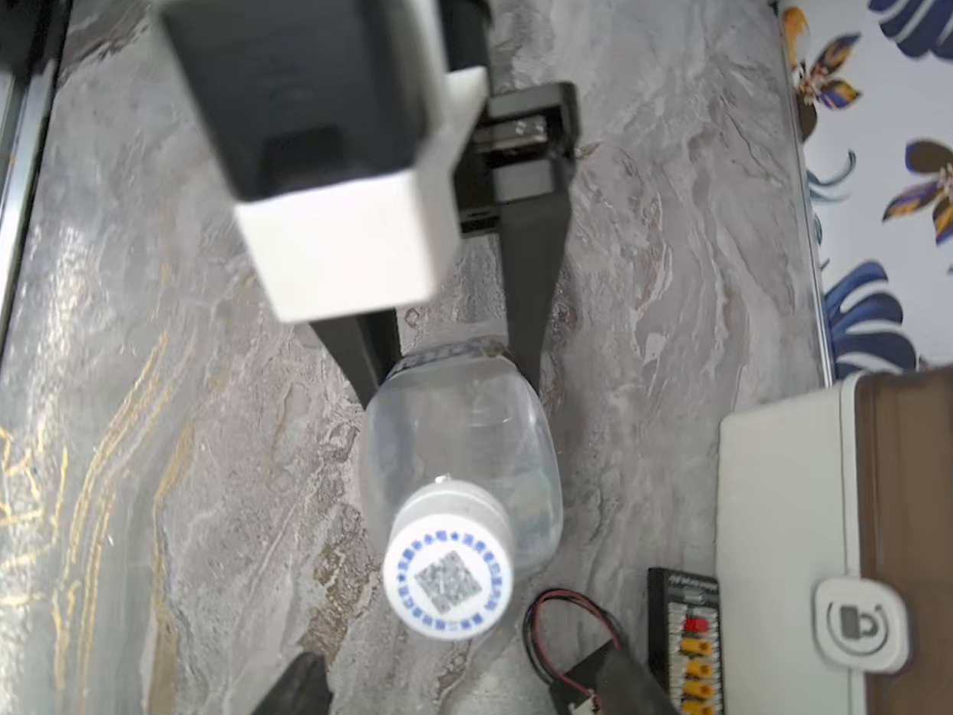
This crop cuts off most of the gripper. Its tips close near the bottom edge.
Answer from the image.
### Find: distance between gripper tips and the whitish cap at pixel 446,577.
2.1 cm

